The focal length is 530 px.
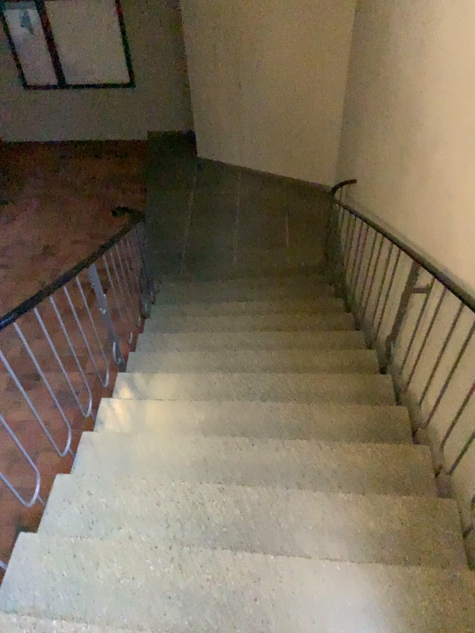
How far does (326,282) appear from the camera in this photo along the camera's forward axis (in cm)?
482

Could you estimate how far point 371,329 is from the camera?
11.6ft

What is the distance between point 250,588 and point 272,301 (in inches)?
116

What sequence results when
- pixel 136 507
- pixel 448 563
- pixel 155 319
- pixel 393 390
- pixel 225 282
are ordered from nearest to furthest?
pixel 448 563 → pixel 136 507 → pixel 393 390 → pixel 155 319 → pixel 225 282

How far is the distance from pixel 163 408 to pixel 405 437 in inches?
49.7

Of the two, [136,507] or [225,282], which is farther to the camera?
[225,282]

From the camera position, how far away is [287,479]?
223cm

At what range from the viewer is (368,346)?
3.52m

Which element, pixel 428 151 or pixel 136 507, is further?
pixel 428 151

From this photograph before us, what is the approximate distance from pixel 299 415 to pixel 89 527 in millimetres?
1197

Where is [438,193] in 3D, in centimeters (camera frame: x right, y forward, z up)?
(99, 257, 57)

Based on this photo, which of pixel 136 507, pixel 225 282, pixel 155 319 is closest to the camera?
pixel 136 507

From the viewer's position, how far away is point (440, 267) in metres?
2.50

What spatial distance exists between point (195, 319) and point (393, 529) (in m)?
2.50

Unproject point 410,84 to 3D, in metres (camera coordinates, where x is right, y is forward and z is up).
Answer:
(1.00, 3.02, 1.30)

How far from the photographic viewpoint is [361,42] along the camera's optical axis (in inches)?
178

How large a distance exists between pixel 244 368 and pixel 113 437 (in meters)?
1.01

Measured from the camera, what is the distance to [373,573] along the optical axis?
174cm

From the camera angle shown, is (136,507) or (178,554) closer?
(178,554)

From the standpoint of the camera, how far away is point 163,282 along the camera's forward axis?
4.95 metres

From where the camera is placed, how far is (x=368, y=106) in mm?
4207

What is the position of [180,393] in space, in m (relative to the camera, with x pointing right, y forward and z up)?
(-0.32, 3.04, -0.48)

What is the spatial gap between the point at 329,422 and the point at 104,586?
53.1 inches
